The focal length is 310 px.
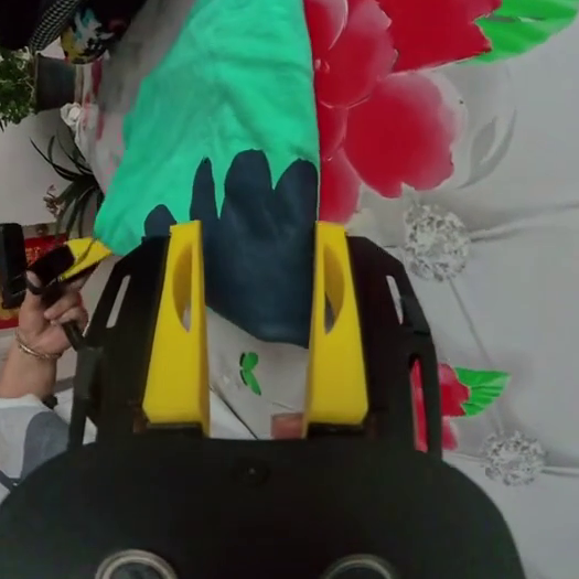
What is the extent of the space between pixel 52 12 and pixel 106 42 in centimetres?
14.9

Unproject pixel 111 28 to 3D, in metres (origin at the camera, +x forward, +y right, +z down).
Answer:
(0.411, -0.345, -0.515)

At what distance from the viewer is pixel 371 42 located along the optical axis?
0.523 feet

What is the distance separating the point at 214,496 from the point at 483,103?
195 millimetres

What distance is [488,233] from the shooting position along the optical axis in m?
0.156

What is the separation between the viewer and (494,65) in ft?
0.390

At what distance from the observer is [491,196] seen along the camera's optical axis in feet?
0.486

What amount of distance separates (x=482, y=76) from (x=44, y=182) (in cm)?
207.3

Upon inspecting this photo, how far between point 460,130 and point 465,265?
0.076 metres

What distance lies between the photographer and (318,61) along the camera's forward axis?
7.40 inches

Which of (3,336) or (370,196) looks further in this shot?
(3,336)

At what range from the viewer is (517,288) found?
15.2cm

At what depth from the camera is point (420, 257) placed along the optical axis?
18.8cm

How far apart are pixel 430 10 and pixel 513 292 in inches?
6.58

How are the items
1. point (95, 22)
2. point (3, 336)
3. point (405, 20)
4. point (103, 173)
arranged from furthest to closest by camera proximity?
1. point (3, 336)
2. point (103, 173)
3. point (95, 22)
4. point (405, 20)

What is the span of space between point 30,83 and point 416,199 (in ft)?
4.580

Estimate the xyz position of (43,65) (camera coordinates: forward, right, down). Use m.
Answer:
(0.727, -0.915, -0.815)

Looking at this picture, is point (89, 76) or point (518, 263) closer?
point (518, 263)

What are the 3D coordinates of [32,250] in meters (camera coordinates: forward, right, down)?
(1.812, -1.899, -0.214)

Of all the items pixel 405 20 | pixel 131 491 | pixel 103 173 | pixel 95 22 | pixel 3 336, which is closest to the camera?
pixel 131 491

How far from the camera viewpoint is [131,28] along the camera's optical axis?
42.0 centimetres

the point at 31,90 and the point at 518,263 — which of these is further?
the point at 31,90

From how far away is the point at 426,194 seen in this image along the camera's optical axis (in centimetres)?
17.4
